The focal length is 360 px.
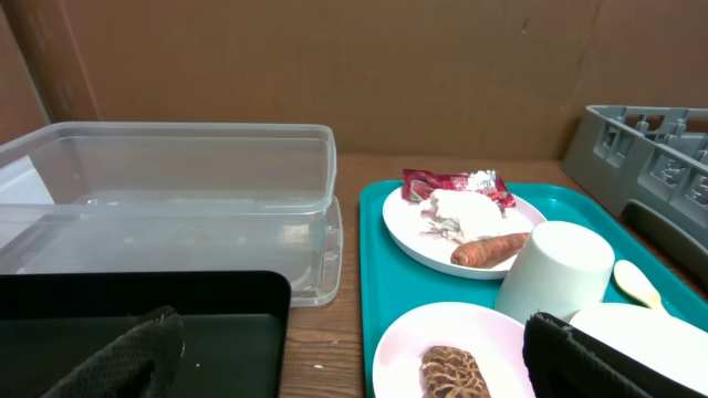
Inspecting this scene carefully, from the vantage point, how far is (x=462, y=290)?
0.339 metres

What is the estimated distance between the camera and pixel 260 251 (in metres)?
0.294

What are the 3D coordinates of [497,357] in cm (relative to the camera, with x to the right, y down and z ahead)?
(10.0, 11.1, 25.2)

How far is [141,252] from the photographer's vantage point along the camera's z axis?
29.8cm

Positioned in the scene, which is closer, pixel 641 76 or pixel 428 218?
pixel 428 218

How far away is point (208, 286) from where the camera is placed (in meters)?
0.288

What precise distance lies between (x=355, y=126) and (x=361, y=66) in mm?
97

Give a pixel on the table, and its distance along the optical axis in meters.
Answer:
(320,352), 0.281 meters

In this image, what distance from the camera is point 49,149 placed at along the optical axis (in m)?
0.385

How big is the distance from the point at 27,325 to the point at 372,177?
41.2 centimetres

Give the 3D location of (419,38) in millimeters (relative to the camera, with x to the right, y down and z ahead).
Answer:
(96, -241, 533)

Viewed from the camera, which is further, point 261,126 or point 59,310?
point 261,126

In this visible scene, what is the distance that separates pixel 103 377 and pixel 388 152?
0.584 meters

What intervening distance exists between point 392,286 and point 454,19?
15.82 inches

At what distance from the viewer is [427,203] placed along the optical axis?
43.9cm

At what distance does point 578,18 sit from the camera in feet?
1.679

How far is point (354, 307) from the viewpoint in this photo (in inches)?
12.62

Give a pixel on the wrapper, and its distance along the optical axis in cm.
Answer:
(426,181), 44.1 cm

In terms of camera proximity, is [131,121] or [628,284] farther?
[131,121]
